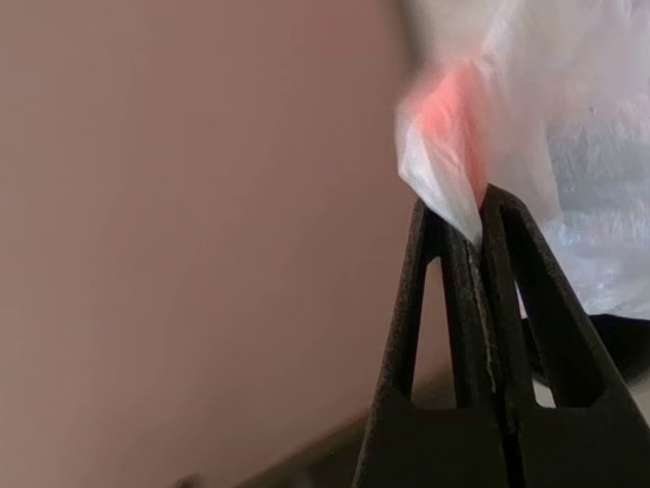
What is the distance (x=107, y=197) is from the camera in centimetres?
76.5

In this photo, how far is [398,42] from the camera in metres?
0.940

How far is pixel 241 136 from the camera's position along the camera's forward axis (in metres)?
0.836

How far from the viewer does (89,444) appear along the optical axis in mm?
763

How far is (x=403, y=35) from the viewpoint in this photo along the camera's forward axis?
0.943m

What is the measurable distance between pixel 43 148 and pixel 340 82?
1.239 feet

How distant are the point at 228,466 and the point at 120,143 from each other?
410mm

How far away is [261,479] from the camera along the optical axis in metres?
0.843

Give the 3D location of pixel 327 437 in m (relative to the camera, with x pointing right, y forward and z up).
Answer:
(0.008, 0.892, -0.259)

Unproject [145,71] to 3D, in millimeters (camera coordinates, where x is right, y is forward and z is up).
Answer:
(-202, 785, 199)

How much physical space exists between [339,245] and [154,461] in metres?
0.345

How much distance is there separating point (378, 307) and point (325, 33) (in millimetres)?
381

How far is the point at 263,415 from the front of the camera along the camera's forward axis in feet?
2.824

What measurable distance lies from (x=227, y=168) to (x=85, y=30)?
0.215 metres

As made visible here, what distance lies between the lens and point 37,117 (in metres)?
0.734

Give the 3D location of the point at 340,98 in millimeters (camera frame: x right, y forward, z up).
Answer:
(26, 901, 199)

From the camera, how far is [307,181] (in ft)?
2.872

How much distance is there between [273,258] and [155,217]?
0.152 m
